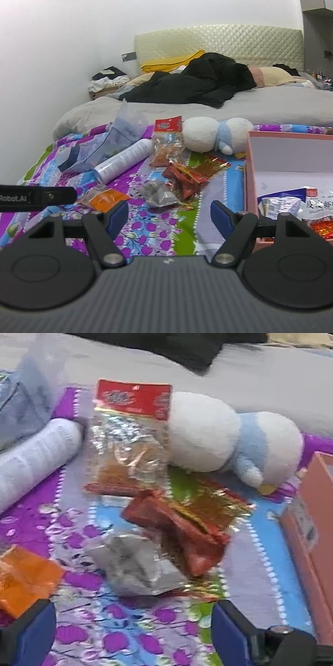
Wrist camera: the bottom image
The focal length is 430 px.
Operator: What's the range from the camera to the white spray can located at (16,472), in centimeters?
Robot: I'd estimate 45.6 cm.
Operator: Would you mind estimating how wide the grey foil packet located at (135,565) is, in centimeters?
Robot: About 8.2 cm.
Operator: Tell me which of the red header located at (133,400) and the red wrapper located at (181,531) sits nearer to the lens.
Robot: It looks like the red wrapper is nearer.
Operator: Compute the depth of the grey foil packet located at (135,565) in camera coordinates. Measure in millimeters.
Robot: It's roughly 434 mm from the lens.
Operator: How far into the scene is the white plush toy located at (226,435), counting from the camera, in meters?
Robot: About 0.542 m from the camera.
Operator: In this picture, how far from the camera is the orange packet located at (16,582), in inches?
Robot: Depth: 14.4 in.
